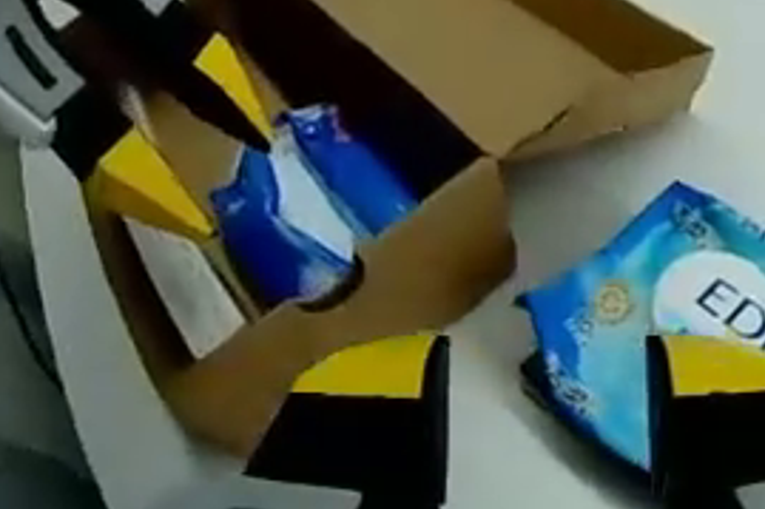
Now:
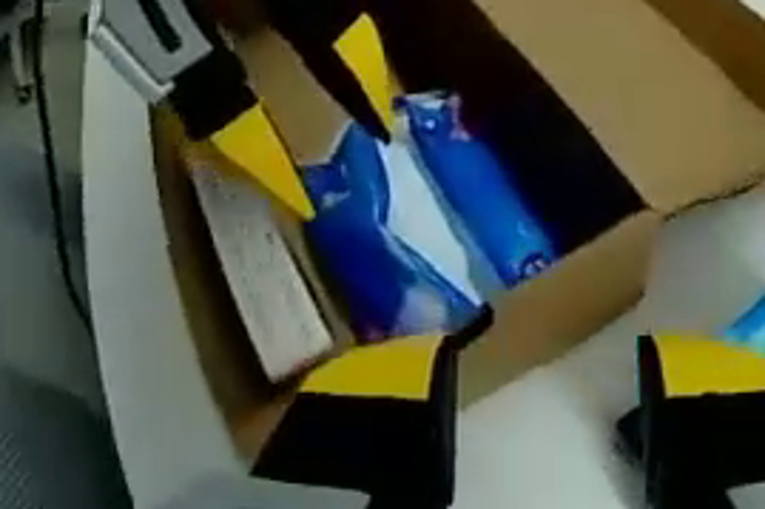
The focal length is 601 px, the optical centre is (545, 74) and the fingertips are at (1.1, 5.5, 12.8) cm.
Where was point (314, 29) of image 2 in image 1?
[178, 60]
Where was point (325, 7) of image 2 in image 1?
[183, 39]
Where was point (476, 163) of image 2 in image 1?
[357, 159]
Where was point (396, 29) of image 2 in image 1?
[276, 59]
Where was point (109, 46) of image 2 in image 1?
out of view
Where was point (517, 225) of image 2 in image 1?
[395, 202]
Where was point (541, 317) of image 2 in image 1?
[415, 267]
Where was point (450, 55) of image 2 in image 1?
[326, 73]
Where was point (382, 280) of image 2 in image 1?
[281, 264]
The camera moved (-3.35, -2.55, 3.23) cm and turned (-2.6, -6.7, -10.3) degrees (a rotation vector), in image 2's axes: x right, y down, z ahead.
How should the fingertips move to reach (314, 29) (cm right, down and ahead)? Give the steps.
In image 1: (178, 60)
Lens distortion: too large to triangulate
Depth by eye ≈ 20.0 cm
Right of the camera ≈ -8.1 cm
Down from the camera ≈ -1.6 cm
From the fingertips = (right, down, depth) - fingertips = (-8.1, -1.6, 20.0) - (1.1, 5.5, 12.8) = (-9.2, -7.1, 7.2) cm
Would closing now pinch that exact spot? no
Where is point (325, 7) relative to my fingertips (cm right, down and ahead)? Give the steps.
In image 1: (183, 39)
Lens distortion: too large to triangulate
Depth by eye ≈ 20.1 cm
Right of the camera ≈ -7.8 cm
Down from the camera ≈ -2.4 cm
From the fingertips = (right, down, depth) - fingertips = (-7.8, -2.4, 20.1) - (1.1, 5.5, 12.8) = (-8.9, -7.9, 7.3) cm
Would closing now pinch that exact spot? no
